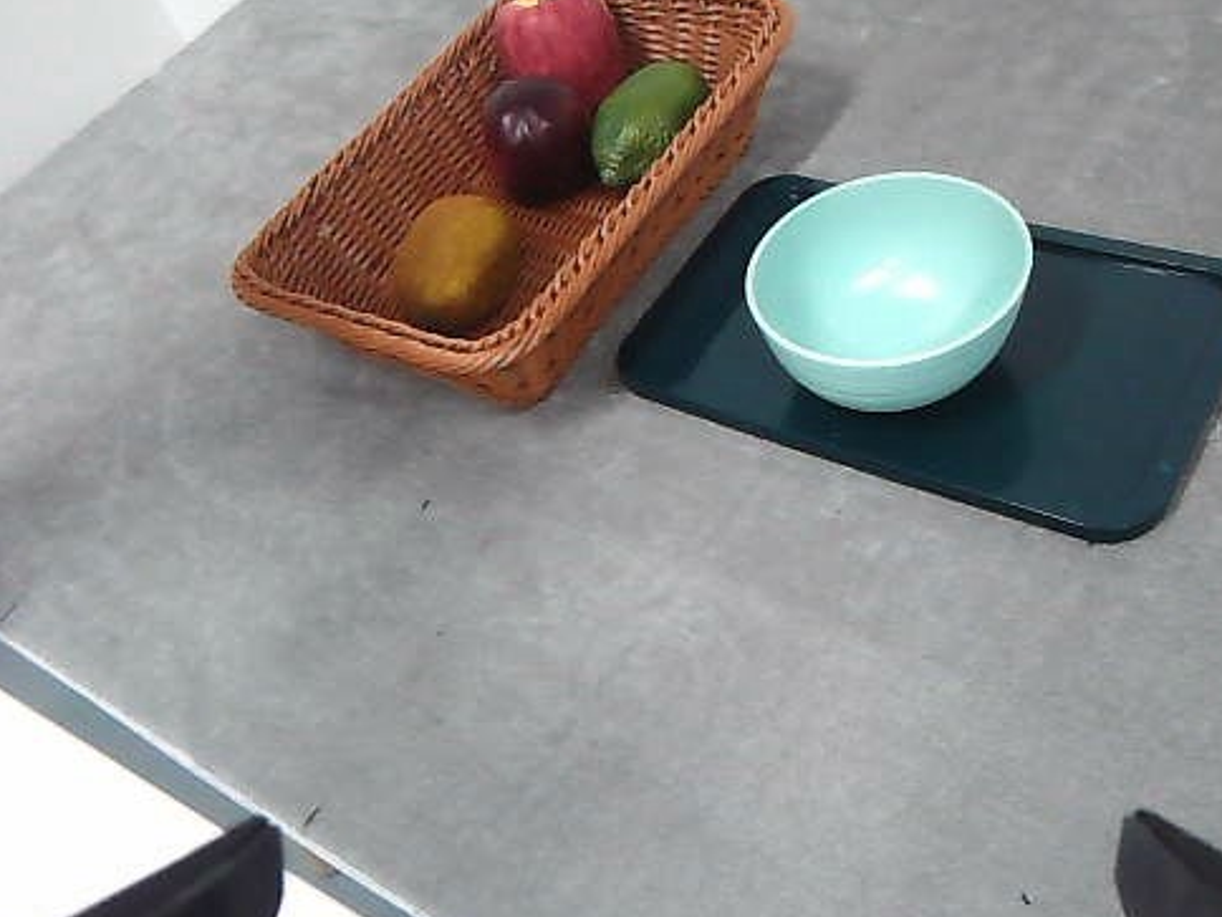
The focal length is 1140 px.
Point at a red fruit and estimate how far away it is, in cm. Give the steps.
Position in the image: (554, 31)
Opposite edges: (514, 76), (613, 20)
Size in the image = sqrt((613 - 514)^2 + (76 - 20)^2) = 114 px
True size ≈ 6.2 cm
Distance from the camera = focal length * true size / size in the image = 1140 * 6.2 / 114 = 62.0 cm
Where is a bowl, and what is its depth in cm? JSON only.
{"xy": [889, 284], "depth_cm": 52.9}
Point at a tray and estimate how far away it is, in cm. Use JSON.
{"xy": [1074, 440], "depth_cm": 48.1}
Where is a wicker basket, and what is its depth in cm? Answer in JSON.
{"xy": [311, 271], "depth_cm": 60.2}
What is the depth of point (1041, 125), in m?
0.606
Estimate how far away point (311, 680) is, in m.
0.494
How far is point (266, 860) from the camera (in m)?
0.120
